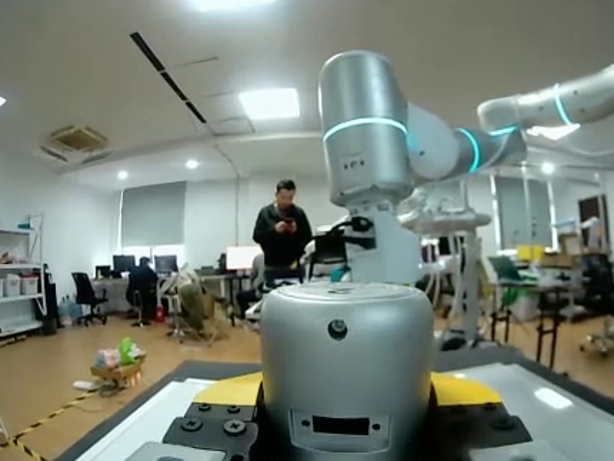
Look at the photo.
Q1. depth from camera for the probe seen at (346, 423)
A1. 66mm.

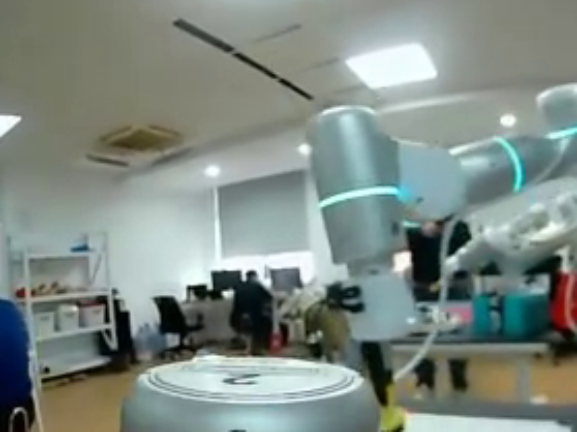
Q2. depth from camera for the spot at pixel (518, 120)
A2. 4181mm.

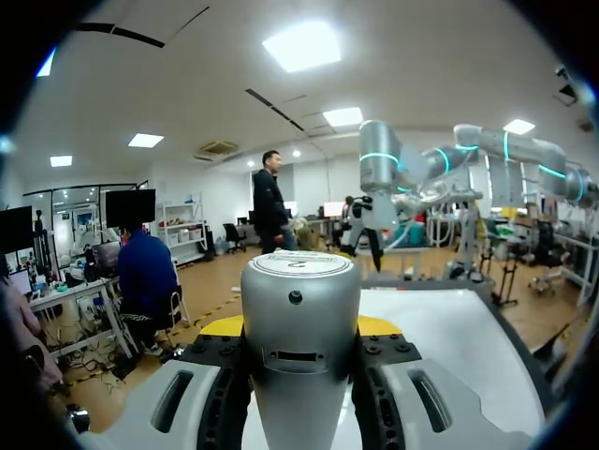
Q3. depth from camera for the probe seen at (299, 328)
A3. 69mm.

